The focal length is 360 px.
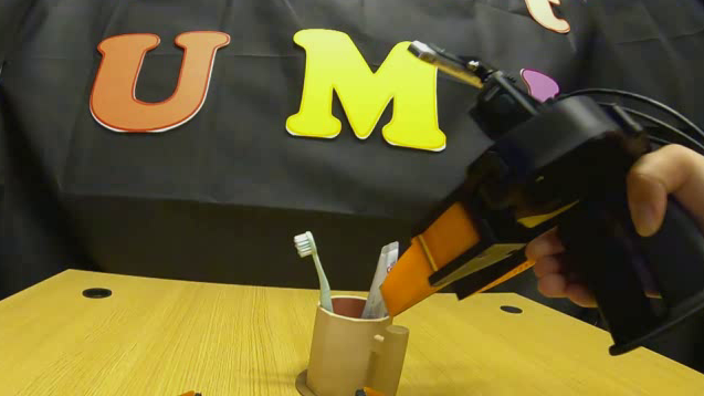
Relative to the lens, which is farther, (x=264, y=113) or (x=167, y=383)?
(x=264, y=113)

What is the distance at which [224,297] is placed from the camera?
0.566m

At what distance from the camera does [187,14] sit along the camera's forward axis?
65.8cm

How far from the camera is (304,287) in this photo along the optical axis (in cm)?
70.3

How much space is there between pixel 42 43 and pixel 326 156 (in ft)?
2.427

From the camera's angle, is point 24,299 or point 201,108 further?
point 201,108

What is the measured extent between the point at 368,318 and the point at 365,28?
2.469 ft

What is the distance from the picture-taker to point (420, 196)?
773 mm

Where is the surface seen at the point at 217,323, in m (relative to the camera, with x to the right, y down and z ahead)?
(-0.186, 0.198, 0.439)

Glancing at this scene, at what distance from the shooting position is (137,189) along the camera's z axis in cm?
58.5

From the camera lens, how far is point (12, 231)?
47.0 centimetres

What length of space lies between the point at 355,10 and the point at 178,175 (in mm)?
615

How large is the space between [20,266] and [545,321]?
1127 millimetres

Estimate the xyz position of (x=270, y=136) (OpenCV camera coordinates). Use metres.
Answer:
(-0.158, -0.143, 0.688)

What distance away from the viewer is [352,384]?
0.927 feet

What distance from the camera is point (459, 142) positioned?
807 mm

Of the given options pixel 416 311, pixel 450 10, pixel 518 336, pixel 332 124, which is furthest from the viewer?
pixel 450 10

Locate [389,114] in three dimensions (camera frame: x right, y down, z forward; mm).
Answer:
(89, -212, 771)

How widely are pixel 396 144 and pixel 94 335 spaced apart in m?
0.685

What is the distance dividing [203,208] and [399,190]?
0.405 meters

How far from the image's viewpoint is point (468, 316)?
0.632 metres

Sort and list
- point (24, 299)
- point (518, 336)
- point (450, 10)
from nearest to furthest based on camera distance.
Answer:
1. point (24, 299)
2. point (518, 336)
3. point (450, 10)
